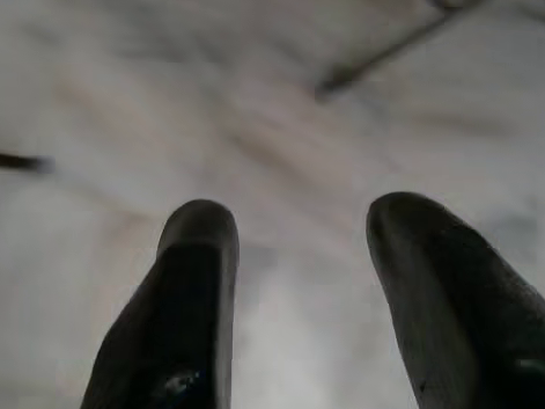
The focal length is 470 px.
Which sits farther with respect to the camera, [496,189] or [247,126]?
[496,189]

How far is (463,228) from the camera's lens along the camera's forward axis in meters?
0.081

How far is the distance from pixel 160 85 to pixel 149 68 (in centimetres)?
3.3

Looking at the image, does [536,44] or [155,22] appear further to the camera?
[536,44]

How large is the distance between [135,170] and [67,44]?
24.4 cm

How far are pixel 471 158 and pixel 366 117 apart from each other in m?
0.217

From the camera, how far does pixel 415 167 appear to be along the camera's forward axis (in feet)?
2.802

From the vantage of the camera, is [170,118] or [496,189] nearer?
[170,118]

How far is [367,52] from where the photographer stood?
0.887m

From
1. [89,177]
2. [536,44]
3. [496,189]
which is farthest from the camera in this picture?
[536,44]

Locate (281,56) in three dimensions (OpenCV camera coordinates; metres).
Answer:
(0.017, -0.267, 0.835)

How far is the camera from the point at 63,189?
0.738 metres

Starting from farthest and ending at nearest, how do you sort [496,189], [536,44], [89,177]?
[536,44], [496,189], [89,177]

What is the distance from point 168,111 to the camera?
766mm

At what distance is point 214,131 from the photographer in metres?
0.777

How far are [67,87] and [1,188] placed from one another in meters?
0.198

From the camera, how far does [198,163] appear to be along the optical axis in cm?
76.4

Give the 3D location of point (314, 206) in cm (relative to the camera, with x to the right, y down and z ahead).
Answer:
(7.0, 0.2, 79.2)

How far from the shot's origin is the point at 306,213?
78.6 cm

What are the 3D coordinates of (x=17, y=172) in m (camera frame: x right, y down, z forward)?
(-0.416, -0.053, 0.737)

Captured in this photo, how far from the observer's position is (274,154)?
0.794m

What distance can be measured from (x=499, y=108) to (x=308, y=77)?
399 millimetres

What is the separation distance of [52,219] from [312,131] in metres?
0.460
